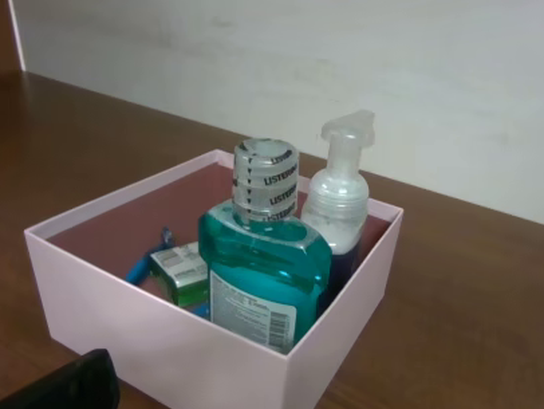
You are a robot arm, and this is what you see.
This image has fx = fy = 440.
Which way is the mouthwash bottle seen at (265, 252) from the gripper, left or right? Answer in a sentence.
Answer:
That's left.
Along the approach axis, how far is the mouthwash bottle seen at (265, 252) ahead of the jaws? Answer in mm. Tell me briefly.
Answer:
Looks like 120 mm.
